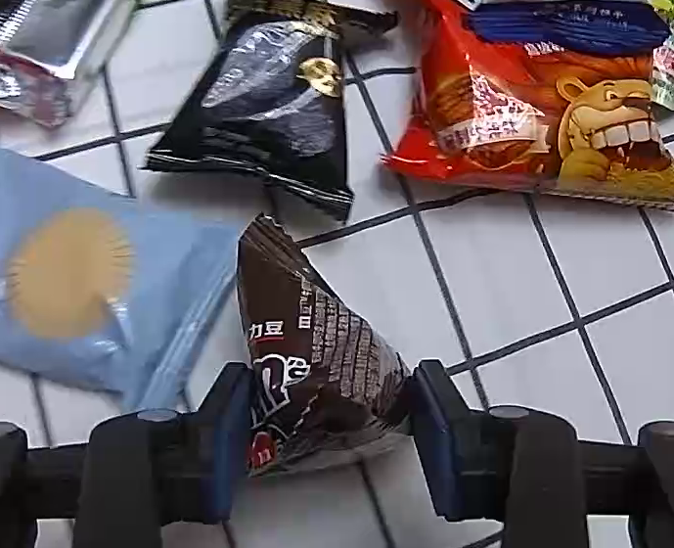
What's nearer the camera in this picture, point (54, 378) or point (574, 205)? point (54, 378)
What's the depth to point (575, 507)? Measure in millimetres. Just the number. 79
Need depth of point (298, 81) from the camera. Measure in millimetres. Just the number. 190
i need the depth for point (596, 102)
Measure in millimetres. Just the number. 195
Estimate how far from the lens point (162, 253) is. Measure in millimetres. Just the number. 181
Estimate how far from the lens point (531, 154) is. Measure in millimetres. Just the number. 192
